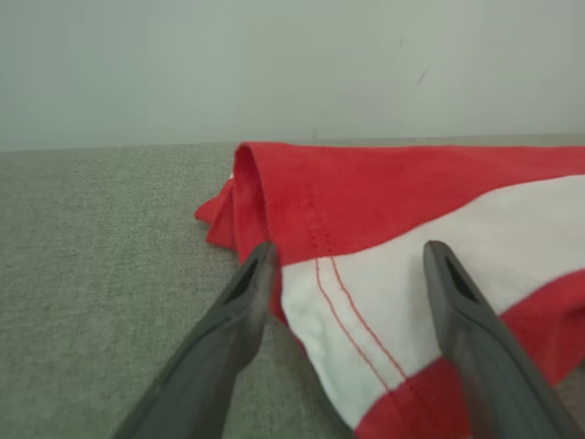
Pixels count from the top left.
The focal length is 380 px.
depth excess of the spot at (201,139) over the spot at (22,374) (mm)	286
the spot at (69,102) distance from lens (mm)	359
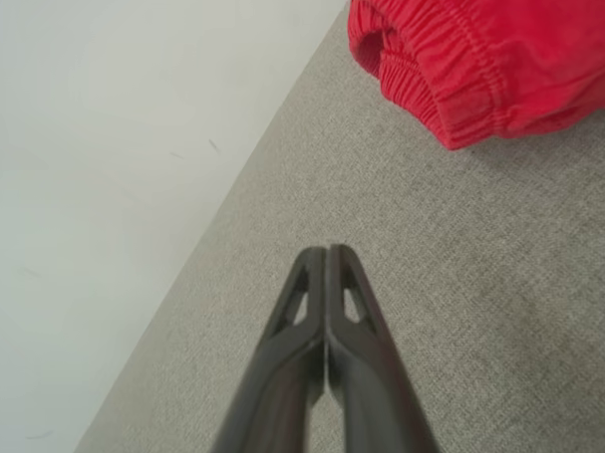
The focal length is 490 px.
the spot at (543,209) distance from lens (mm)	158
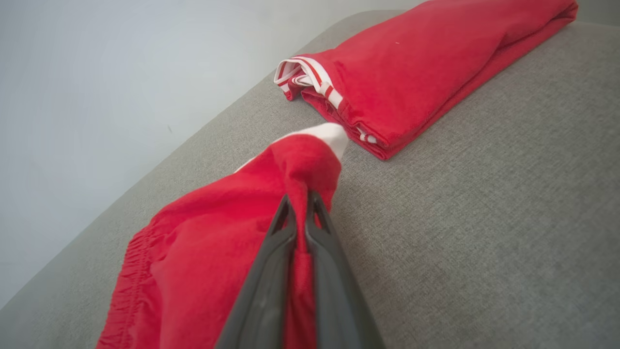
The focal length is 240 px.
the spot at (505,60) distance from lens (mm)	154
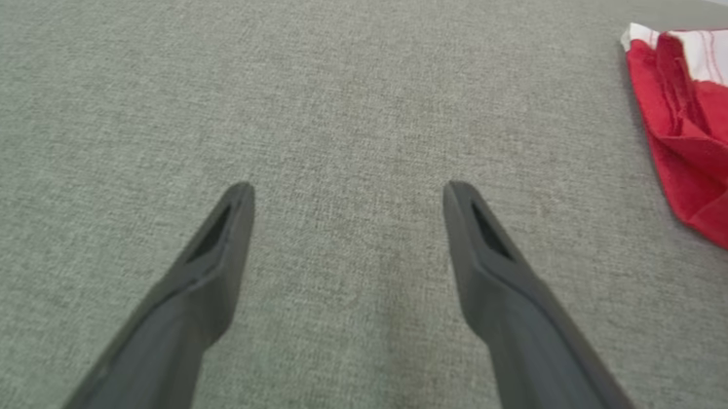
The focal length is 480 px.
the spot at (39,230) distance from lens (mm)	143
